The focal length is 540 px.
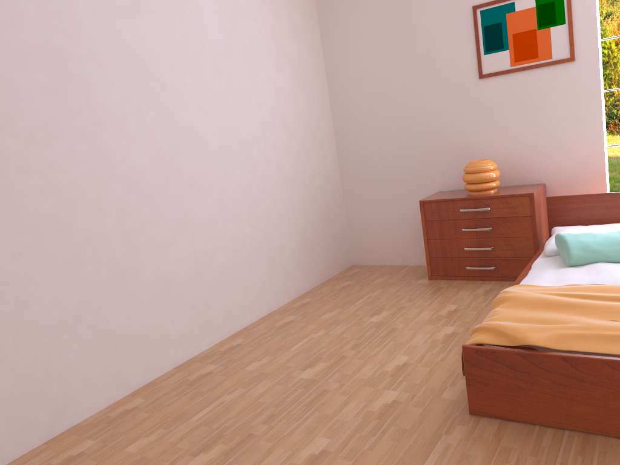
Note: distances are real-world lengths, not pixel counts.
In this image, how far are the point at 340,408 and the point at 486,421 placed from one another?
2.04 ft

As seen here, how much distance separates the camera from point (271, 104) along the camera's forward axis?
13.2ft

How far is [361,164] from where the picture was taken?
184 inches

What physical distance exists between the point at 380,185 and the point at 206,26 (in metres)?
1.95

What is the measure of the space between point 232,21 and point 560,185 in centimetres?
259

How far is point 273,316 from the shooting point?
3815 millimetres

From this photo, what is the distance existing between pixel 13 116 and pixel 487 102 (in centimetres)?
313

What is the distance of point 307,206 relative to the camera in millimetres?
4374

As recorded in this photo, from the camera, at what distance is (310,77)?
4.46 meters

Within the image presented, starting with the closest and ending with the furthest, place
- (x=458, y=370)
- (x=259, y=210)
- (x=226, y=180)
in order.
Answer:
(x=458, y=370) < (x=226, y=180) < (x=259, y=210)

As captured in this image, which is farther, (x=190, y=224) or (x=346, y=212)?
(x=346, y=212)

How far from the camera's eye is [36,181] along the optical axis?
8.22 feet

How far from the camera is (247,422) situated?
2.39 meters

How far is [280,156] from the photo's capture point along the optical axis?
161 inches

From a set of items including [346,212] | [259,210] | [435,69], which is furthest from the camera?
[346,212]

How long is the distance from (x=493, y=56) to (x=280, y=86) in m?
1.58

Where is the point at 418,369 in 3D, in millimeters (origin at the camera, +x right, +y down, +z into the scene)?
(535, 676, 2659)

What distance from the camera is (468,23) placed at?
3.95 m

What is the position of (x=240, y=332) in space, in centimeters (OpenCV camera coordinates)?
(-47, 67, 360)

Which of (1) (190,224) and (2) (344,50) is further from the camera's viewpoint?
(2) (344,50)

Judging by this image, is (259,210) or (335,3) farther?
(335,3)

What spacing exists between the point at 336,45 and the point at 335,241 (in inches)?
65.9

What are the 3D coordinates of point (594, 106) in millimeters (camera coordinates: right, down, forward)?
(1927, -850, 3632)
